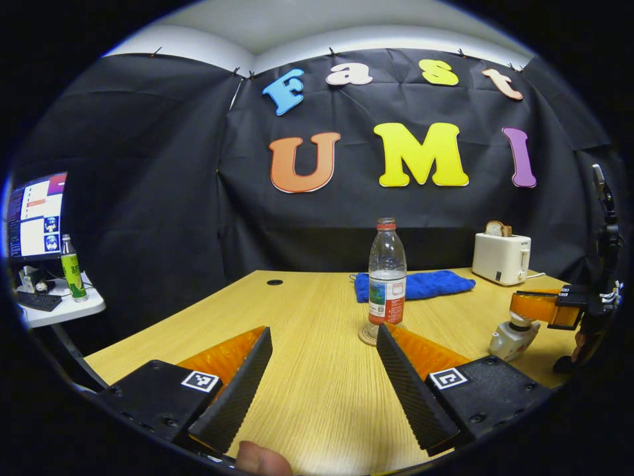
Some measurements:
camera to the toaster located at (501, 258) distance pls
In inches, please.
16.9 inches

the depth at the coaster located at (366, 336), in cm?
29.9 centimeters

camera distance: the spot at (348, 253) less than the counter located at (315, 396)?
no

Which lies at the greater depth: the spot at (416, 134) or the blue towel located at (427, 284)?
the spot at (416, 134)

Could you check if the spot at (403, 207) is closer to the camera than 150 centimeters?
yes

